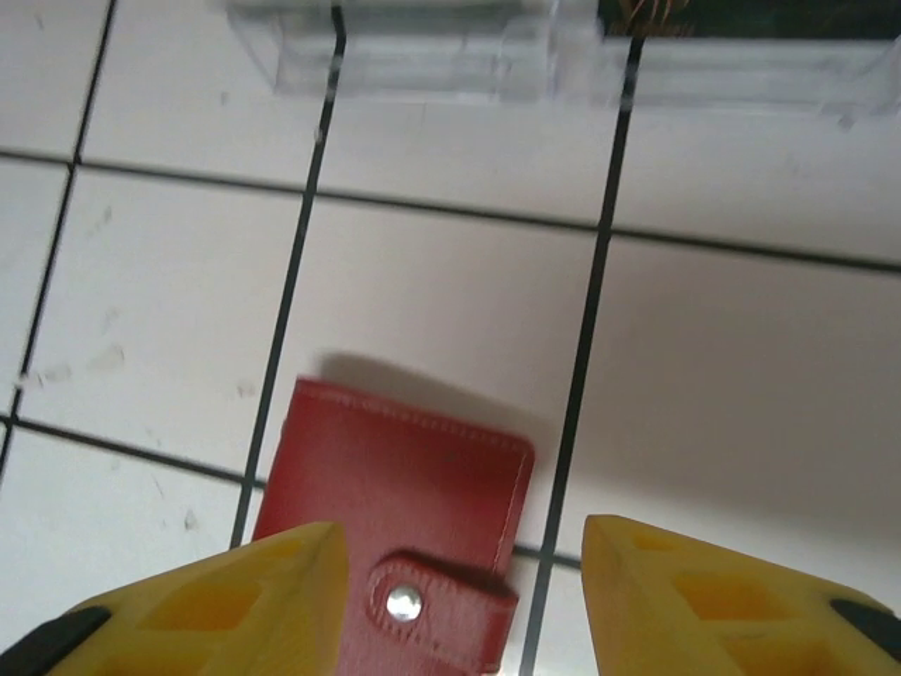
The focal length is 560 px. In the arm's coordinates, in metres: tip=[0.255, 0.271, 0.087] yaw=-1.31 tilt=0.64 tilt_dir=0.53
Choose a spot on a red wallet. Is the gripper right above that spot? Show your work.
Red wallet: at (424, 489)
Spot straight below the gripper: (506, 500)
Error right in the image ≈ -0.023 m
Error up in the image ≈ 0.003 m
Image right, in the arm's axes = (cos(yaw), sin(yaw)) = (cos(-1.31), sin(-1.31)) = (0.258, -0.966)
Image up, in the arm's axes = (-sin(yaw), cos(yaw)) = (0.966, 0.258)
Move = error right * image right + error up * image up = -0.023 * (0.258, -0.966) + 0.003 * (0.966, 0.258) = (-0.003, 0.023) m
Goal = tip + move = (0.255, 0.271) + (-0.003, 0.023) = (0.252, 0.294) m
Distance to move = sqrt((-0.003)^2 + 0.023^2) = 0.023 m
Lined up (within 0.02 m)? 0.023 >= 0.02, so no
